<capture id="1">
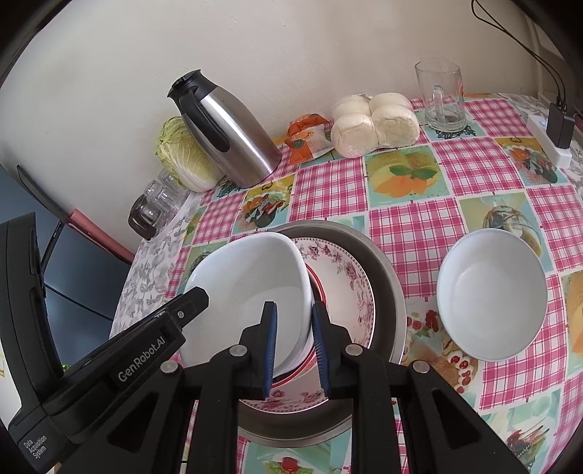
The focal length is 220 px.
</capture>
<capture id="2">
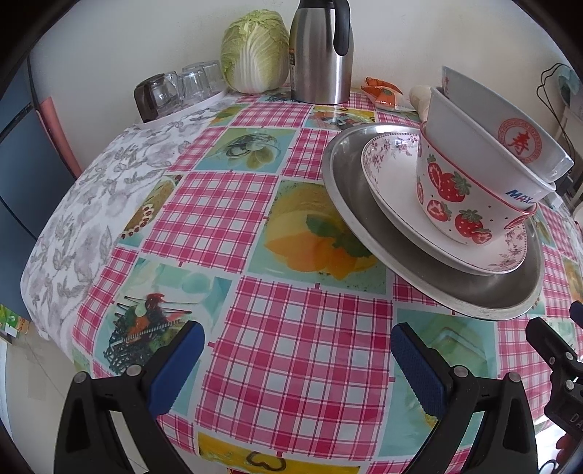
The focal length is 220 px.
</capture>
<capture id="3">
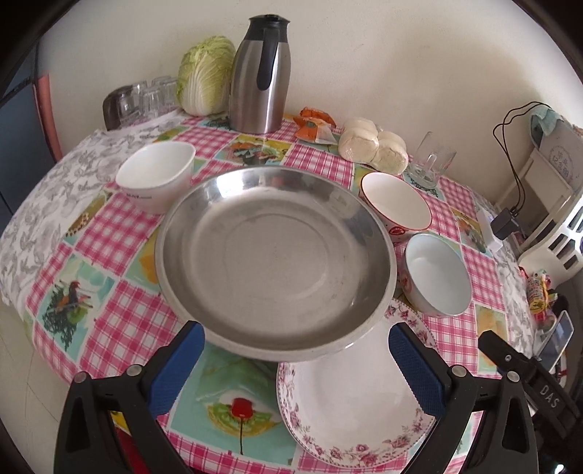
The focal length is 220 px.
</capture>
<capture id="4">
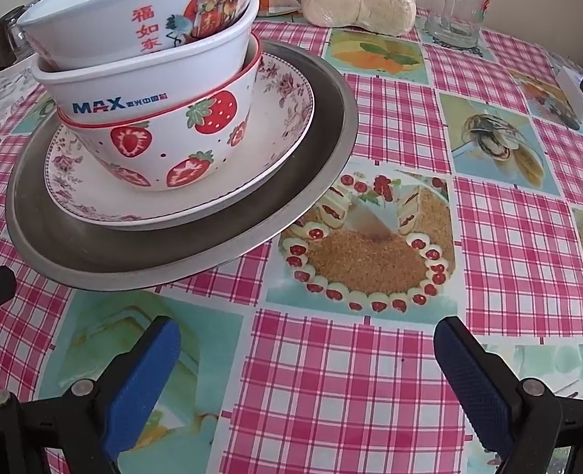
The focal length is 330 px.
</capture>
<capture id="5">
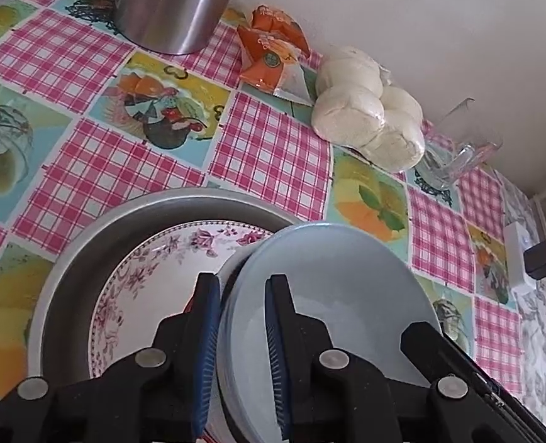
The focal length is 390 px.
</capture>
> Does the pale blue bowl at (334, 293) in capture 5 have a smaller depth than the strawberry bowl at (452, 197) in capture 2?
no
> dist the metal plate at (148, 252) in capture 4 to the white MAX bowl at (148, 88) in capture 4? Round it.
9 cm
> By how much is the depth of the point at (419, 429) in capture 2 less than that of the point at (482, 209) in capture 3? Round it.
31 cm
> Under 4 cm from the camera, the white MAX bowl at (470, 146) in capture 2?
no
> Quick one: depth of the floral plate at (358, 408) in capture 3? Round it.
18 cm
